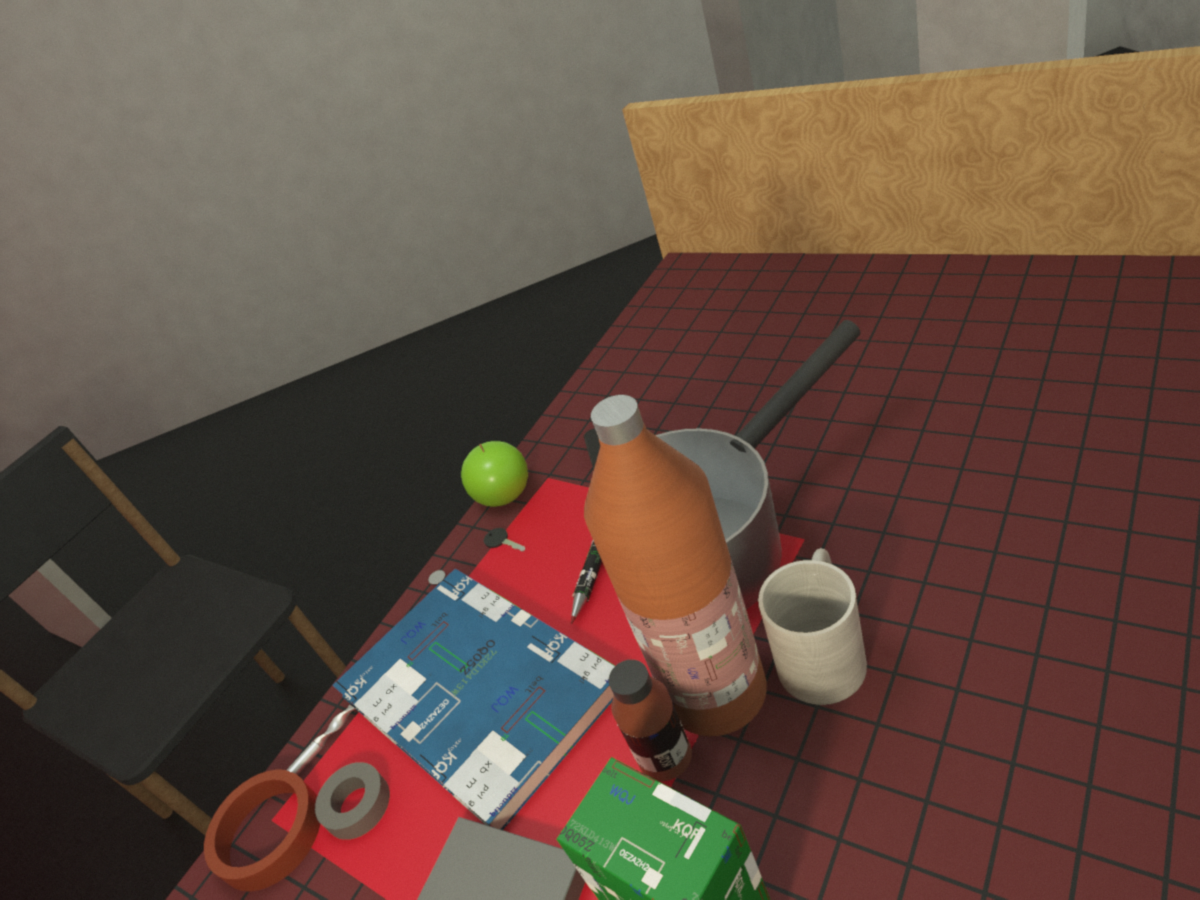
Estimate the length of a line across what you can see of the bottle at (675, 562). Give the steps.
Real size ≈ 8.3 cm
Edge pixels: (615, 588), (725, 541)
Size in the image = √((725 − 615)² + (588 − 541)²) = 120 px
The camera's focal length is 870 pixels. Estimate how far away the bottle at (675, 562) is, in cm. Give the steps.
Distance from the camera = focal length × real size / size in the image = 870 × 8.3 / 120 = 60.2 cm
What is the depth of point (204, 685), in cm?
162.5
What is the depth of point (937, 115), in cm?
100.0
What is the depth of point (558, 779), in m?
0.717
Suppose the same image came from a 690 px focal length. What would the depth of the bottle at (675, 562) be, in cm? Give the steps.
Distance from the camera = focal length × real size / size in the image = 690 × 8.3 / 120 = 47.7 cm
